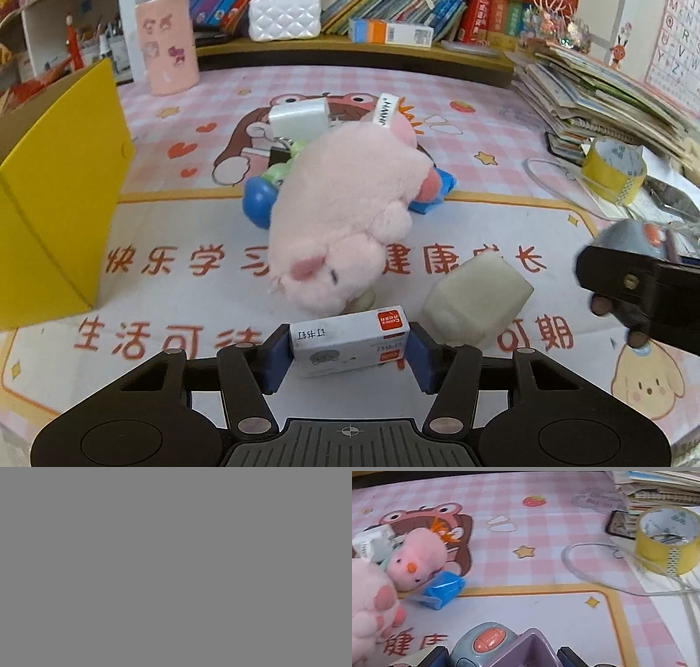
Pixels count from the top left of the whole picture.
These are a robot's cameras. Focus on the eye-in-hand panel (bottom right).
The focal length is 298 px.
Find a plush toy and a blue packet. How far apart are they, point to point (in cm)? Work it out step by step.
Plush toy: at (353, 604), depth ≈ 21.5 cm
Blue packet: at (442, 590), depth ≈ 29.0 cm
Offset in the image plane ≈ 6.0 cm
Depth offset = 29.0 − 21.5 = 7.5 cm
Total distance = √(offset in the image plane² + depth offset²) = √(6.0² + 7.5²) = 9.6 cm
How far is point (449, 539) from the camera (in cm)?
39.5
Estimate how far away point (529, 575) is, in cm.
32.4
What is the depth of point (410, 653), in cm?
25.7
